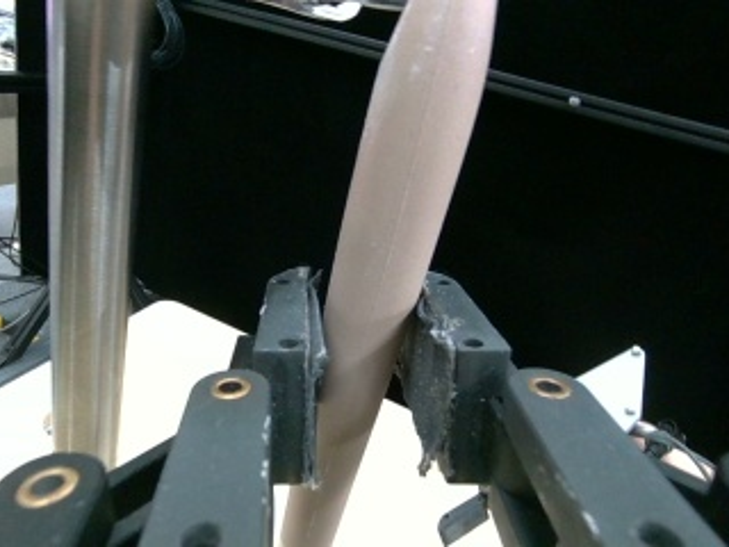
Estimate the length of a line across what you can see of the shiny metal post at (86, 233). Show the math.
True size ≈ 1.7 cm
Opposite edges: (48, 233), (130, 233)
Size in the image = 130 − 48 = 82 px
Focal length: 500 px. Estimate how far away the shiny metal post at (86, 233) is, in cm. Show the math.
Depth = focal length × true size ÷ size in the image = 500 × 1.7 ÷ 82 = 10.4 cm
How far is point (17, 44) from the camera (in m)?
1.11
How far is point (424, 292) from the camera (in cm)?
10.3
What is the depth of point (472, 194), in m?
1.07
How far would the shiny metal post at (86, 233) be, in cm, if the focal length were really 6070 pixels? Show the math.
Depth = focal length × true size ÷ size in the image = 6070 × 1.7 ÷ 82 = 125.8 cm
